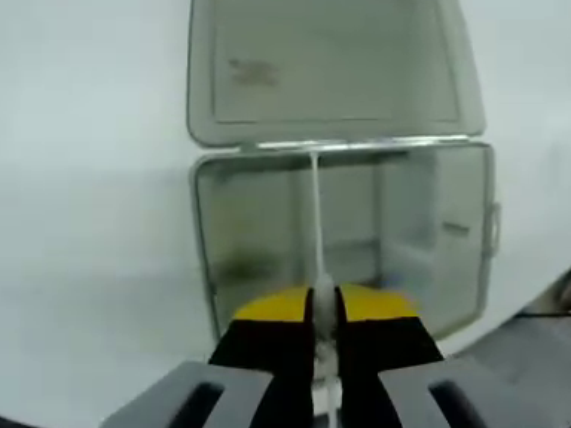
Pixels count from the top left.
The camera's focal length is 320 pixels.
Of pixel (515,245) and pixel (289,211), the one sitting further away is pixel (515,245).
Measured from the camera, pixel (498,170) is 223 mm away.
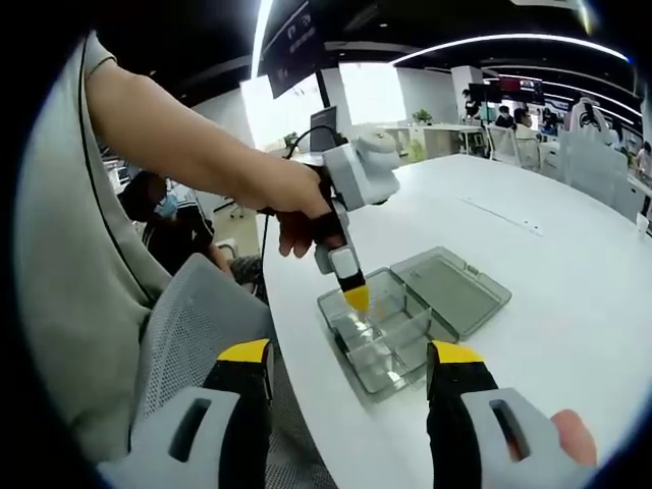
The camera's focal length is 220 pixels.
Of pixel (206,142) and the box @ (393,351), the one sitting further away is the box @ (393,351).
Measured from the camera, the lid @ (453,286) is 290 mm away.
